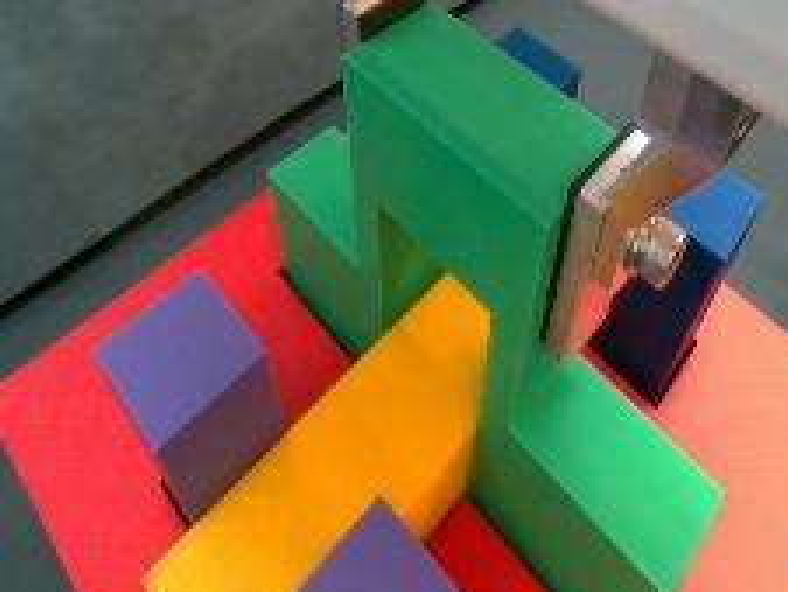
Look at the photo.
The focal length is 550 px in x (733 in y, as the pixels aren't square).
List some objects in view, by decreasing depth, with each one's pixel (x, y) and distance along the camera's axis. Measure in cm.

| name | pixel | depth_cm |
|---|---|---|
| blue block | [530, 50] | 20.0 |
| blue block | [646, 334] | 18.7 |
| purple block | [187, 369] | 12.9 |

